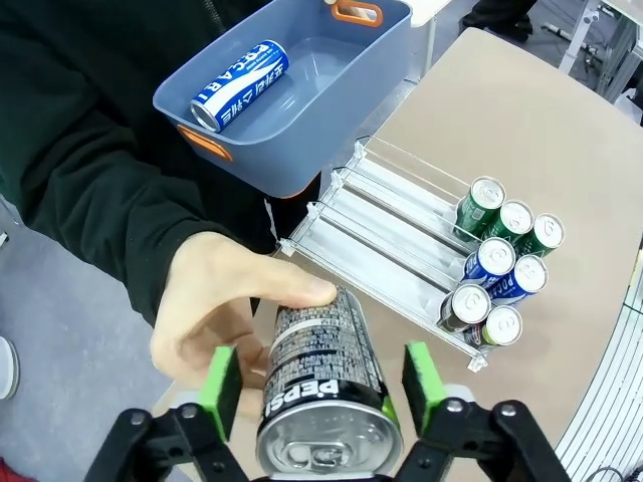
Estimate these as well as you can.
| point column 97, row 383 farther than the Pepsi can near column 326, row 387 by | 4.3 ft. |
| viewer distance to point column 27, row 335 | 5.1 ft. |
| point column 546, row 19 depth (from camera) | 6.7 ft. |
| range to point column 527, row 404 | 1.6 ft. |
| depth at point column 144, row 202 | 0.9 ft. |
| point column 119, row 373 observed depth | 4.7 ft. |
